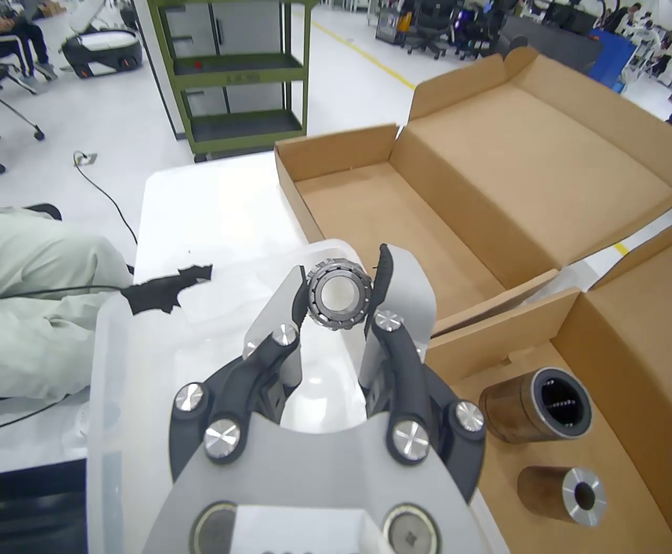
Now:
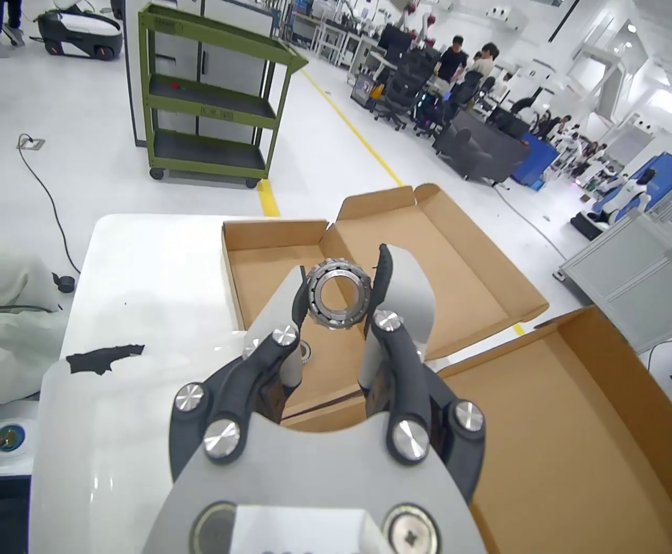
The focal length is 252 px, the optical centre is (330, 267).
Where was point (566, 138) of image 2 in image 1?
[639, 30]
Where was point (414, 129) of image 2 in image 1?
[456, 53]
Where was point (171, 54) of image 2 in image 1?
[187, 33]
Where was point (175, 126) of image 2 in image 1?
[207, 109]
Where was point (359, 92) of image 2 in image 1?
[384, 29]
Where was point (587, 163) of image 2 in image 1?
[667, 56]
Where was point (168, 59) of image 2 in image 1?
[185, 39]
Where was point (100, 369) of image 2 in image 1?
[166, 305]
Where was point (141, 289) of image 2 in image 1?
[203, 234]
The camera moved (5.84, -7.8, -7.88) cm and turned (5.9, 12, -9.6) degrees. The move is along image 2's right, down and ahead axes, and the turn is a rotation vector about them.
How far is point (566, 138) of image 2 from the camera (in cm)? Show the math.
In image 1: (639, 30)
Lens distortion: too large to triangulate
Depth by eye ≈ 407.2 cm
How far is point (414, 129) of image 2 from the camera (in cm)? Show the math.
In image 1: (456, 53)
Lens distortion: too large to triangulate
Depth by eye ≈ 351.0 cm
